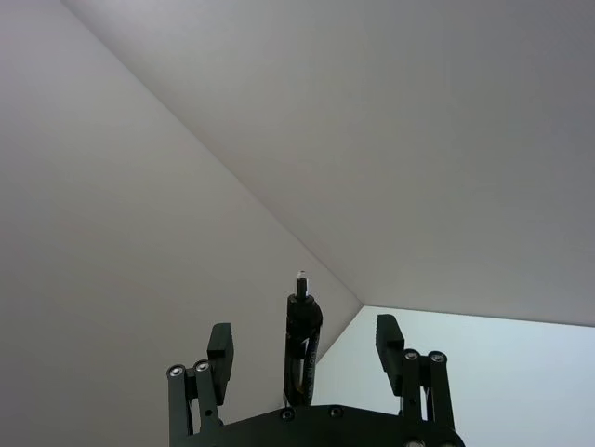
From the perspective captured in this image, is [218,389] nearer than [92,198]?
Yes

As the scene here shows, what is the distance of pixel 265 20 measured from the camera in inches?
14.96

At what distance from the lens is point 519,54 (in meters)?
0.249

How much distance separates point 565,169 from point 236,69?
1.260 feet

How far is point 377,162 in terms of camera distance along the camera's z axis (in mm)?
440

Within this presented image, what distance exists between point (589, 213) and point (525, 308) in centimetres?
19.9

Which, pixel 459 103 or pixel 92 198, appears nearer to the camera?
pixel 459 103

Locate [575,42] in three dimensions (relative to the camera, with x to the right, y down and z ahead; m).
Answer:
(0.173, -0.112, 0.224)

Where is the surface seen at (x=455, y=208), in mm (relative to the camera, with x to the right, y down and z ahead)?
(181, -18, 410)

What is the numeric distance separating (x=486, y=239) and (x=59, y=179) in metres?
0.705

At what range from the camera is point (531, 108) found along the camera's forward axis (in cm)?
27.1

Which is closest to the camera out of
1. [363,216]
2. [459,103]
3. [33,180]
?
[459,103]

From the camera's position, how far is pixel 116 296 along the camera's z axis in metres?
0.685

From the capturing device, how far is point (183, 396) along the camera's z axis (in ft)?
0.460

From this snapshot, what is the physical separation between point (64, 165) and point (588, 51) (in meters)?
0.755

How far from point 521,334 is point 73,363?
2.349 ft

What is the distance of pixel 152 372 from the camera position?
69.5 centimetres

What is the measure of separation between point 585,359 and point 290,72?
429 mm

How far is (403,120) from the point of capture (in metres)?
0.363

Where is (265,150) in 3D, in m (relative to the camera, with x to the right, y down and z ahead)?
(-0.047, -0.120, 0.600)

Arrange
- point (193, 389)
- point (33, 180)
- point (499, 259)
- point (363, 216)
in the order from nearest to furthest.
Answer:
point (193, 389), point (499, 259), point (363, 216), point (33, 180)

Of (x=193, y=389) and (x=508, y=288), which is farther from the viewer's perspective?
(x=508, y=288)

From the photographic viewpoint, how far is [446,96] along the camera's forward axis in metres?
0.311
